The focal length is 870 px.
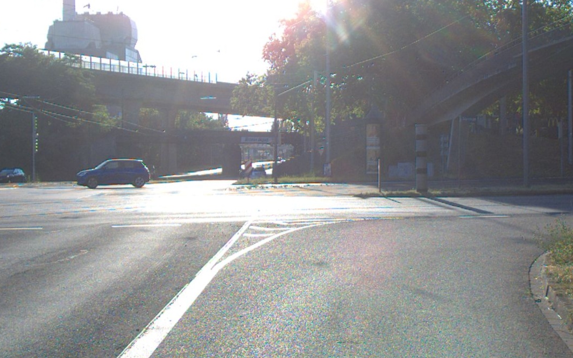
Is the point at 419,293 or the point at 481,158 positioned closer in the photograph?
the point at 419,293

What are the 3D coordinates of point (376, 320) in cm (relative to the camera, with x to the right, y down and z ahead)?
(85, 127, 818)

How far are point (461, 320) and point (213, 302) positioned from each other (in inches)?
103

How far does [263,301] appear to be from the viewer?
938 centimetres

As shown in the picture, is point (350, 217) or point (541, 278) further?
point (350, 217)

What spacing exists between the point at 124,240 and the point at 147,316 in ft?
26.1

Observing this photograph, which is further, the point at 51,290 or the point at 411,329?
the point at 51,290

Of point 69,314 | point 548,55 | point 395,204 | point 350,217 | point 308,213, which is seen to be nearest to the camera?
point 69,314

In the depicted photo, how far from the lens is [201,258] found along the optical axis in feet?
43.4

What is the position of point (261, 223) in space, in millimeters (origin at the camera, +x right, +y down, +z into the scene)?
(-552, 957, 19464)

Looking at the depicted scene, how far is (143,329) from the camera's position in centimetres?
784

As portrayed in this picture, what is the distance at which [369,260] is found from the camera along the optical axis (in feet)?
41.5

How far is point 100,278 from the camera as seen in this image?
36.3 ft

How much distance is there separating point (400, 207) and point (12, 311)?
17186 millimetres

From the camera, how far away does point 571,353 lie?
6891mm

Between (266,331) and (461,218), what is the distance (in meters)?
13.9

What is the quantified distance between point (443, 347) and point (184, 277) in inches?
189

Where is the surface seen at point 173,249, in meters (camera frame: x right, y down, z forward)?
(-1.84, 1.09, 14.38)

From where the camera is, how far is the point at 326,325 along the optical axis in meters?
7.99

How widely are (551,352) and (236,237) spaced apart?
9.90 metres

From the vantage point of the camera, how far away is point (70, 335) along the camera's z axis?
7.62m

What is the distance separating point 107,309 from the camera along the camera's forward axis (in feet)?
29.0

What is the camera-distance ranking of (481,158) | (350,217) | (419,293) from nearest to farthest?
(419,293)
(350,217)
(481,158)
